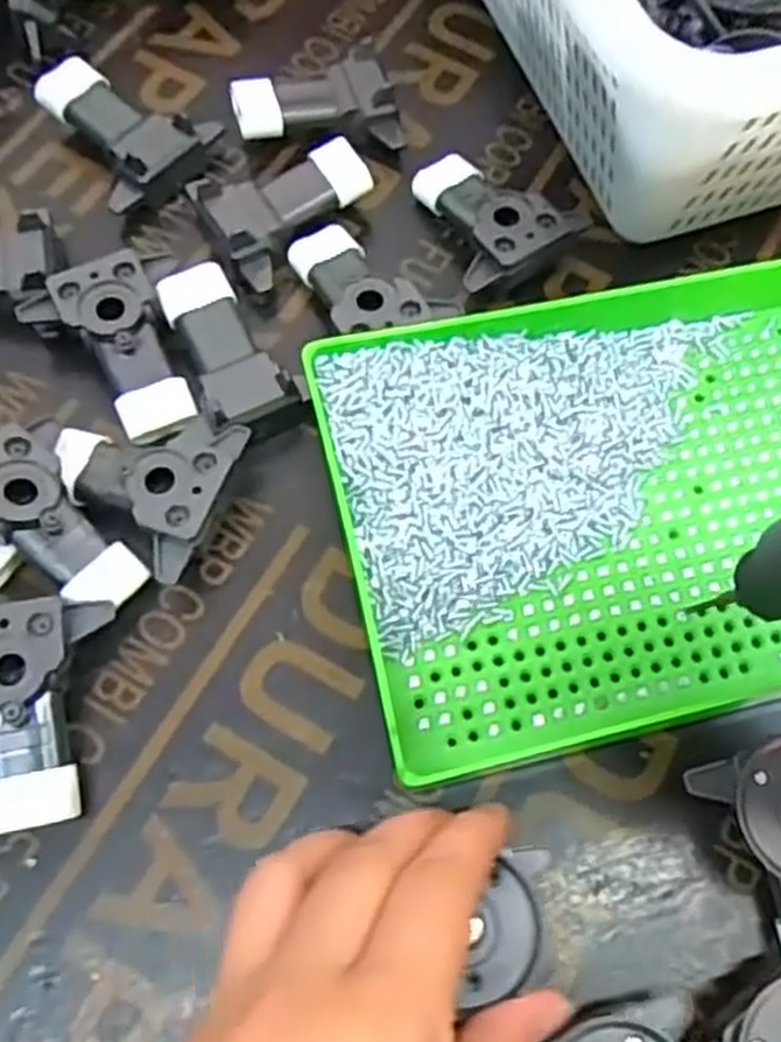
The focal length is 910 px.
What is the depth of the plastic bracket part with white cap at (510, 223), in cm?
35.9
